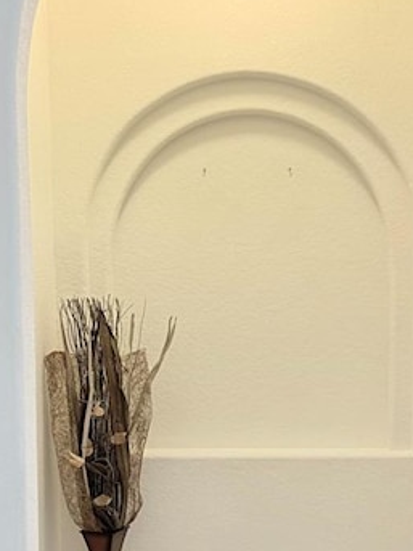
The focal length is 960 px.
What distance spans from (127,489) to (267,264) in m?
0.80

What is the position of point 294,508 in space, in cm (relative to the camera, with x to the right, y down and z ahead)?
(26, 69, 281)

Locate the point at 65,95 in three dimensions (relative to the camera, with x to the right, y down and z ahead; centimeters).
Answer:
(-40, -50, 289)

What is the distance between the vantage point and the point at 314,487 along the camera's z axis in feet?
9.22

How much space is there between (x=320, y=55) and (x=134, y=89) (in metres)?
0.54

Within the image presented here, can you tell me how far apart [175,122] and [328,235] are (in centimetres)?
56

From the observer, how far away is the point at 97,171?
2.89 metres

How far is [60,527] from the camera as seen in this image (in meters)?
2.81

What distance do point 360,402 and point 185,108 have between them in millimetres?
1012

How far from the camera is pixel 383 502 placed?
2.79m

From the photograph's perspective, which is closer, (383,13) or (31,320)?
(31,320)

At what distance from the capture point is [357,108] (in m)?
2.84

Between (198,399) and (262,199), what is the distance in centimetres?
63

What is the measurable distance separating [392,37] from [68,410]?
4.58 feet

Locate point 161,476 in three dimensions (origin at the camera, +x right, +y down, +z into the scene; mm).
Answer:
(-135, 599, 2837)

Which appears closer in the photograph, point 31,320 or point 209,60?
point 31,320

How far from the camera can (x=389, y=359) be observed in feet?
9.44

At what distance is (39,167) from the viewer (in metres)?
2.75

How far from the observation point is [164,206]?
2946mm

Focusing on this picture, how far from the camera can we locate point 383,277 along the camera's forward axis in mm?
2895

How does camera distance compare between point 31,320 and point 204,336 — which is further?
point 204,336
